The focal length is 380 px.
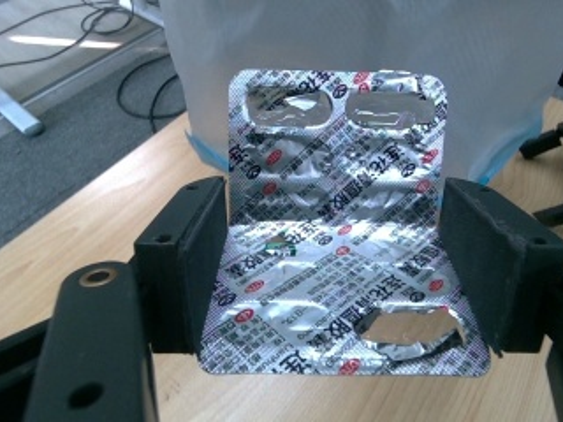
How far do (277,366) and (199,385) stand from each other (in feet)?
0.85

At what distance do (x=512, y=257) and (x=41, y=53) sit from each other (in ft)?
6.97

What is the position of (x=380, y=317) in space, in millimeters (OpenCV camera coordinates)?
(25, 26, 93)

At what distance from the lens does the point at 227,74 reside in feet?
0.67

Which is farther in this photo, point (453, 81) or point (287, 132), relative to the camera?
point (453, 81)

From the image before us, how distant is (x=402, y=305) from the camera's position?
0.10 meters

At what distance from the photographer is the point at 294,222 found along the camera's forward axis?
5.06 inches

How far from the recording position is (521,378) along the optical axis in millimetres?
299

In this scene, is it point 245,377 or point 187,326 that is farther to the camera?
point 245,377

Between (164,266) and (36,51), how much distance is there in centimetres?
211.8

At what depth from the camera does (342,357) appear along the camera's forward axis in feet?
0.29

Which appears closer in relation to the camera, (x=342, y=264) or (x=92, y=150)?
(x=342, y=264)

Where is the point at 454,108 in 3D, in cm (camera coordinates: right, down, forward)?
(9.1, -5.4, 19.2)

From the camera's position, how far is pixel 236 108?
12.3 centimetres

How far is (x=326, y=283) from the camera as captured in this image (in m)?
0.10

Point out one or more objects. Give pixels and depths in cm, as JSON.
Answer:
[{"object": "silver blister pack", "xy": [336, 225], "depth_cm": 12.6}]

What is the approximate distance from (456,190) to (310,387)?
25.6cm

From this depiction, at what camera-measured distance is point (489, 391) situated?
0.969 ft
